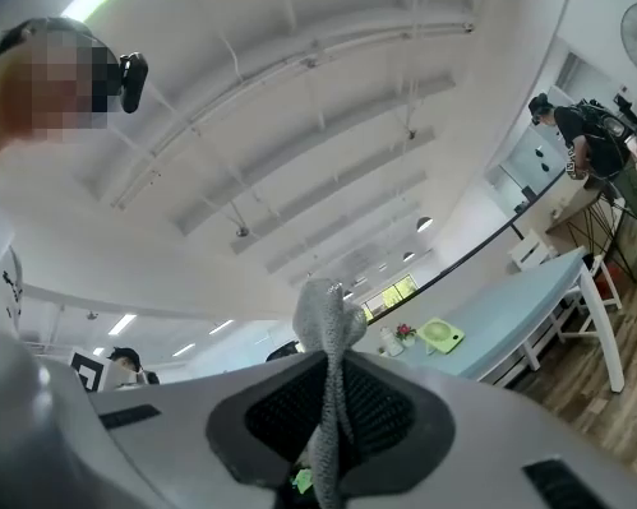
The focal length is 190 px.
pixel (244, 234) depth estimate = 2.69 metres.
viewer distance to pixel (363, 416) = 0.08 metres.
measured distance pixel (324, 296) to pixel (363, 416) = 0.07 metres.
pixel (273, 95) vs pixel (304, 214) closest = Pixel (273, 95).
